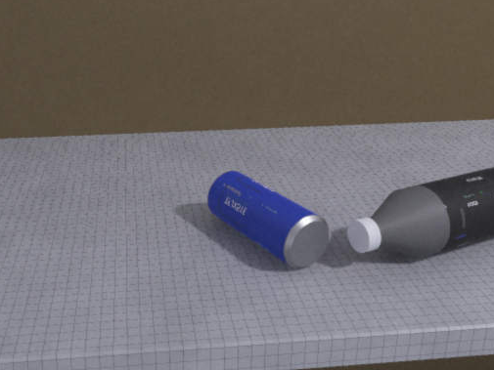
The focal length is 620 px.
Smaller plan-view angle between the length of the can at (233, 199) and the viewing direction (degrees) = 37
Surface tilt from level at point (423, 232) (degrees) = 81
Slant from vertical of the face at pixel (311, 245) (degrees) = 0
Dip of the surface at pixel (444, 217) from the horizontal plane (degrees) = 61
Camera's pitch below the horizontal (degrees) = 23
